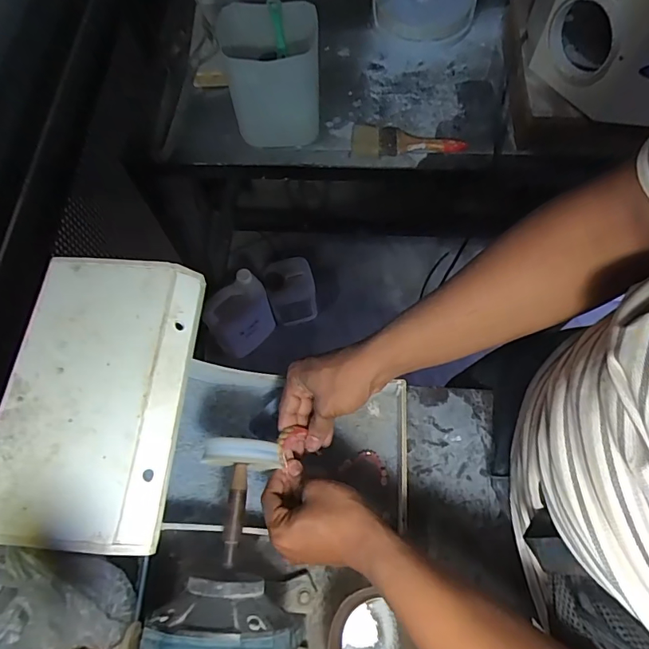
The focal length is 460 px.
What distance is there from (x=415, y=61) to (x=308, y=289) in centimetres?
63.6

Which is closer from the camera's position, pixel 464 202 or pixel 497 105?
pixel 497 105

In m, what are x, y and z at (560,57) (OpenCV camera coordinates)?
(0.363, -0.410, 0.700)

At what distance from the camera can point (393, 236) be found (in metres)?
1.51

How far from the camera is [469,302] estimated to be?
16.04 inches

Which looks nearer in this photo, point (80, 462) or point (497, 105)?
point (80, 462)

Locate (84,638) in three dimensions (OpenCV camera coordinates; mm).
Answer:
(-249, 326, 473)

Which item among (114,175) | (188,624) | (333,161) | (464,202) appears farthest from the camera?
(464,202)

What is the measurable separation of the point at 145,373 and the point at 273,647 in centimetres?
26.1

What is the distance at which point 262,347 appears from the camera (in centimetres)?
138.6

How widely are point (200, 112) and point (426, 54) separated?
1.491ft

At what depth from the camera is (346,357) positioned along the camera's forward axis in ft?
1.48

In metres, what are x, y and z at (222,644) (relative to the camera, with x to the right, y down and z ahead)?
(-0.081, 0.255, 0.363)

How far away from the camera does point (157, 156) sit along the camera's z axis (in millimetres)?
774

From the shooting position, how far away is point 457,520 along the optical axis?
56.2 centimetres

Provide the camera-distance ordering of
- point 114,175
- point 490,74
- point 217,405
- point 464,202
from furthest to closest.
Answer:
point 464,202 > point 114,175 > point 490,74 > point 217,405

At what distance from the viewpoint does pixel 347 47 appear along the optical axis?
36.06 inches

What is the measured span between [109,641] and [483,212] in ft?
4.55

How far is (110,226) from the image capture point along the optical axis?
107.8 centimetres

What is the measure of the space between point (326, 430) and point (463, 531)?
0.23 m

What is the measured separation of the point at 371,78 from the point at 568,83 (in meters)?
0.35

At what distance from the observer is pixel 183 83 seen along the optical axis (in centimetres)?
84.0

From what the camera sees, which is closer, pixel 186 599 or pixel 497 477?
pixel 186 599
